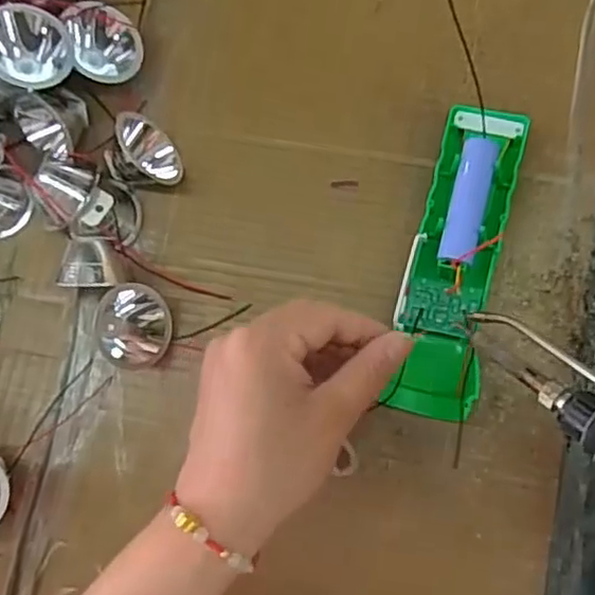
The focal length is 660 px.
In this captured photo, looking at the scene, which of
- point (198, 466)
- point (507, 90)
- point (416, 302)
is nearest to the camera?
point (198, 466)

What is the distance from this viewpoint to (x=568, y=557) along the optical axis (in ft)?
1.012

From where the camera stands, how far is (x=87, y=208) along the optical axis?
36.0 cm

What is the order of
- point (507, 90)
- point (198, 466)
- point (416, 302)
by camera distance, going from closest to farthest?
point (198, 466) → point (416, 302) → point (507, 90)

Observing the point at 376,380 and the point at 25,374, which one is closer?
the point at 376,380

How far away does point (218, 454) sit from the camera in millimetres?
261

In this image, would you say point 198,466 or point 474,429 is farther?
point 474,429

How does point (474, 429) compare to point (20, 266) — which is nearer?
point (474, 429)

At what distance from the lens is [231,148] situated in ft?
1.254

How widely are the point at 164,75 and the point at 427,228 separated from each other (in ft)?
0.588

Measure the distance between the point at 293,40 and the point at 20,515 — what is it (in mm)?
296

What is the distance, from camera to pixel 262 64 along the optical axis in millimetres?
387

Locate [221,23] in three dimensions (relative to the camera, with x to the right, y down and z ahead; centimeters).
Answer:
(-4.1, -15.7, 39.5)

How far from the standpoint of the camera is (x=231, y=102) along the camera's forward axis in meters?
0.387

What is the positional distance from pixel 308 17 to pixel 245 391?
235 mm

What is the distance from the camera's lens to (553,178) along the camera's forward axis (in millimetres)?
340

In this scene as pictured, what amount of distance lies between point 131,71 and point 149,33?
0.027 m

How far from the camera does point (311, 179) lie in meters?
0.369

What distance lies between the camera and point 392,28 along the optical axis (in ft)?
1.214

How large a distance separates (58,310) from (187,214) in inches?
3.43

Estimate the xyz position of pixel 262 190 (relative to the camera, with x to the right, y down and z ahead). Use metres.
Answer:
(-0.018, -0.059, 0.375)

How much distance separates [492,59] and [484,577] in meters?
0.271

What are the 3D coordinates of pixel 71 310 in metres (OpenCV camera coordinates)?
(-0.121, 0.008, 0.373)
